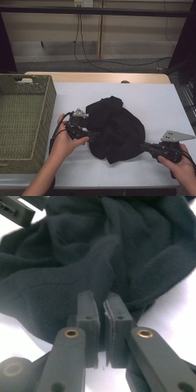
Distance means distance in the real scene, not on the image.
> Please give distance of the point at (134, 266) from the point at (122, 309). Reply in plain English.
3.2 in
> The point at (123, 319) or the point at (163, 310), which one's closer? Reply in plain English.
It's the point at (123, 319).
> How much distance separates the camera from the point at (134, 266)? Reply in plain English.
Maybe 6.4 in.
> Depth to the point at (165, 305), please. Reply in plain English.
The point at (165, 305) sits about 6.8 in away.
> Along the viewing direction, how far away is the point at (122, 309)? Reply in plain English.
Around 3.5 in.
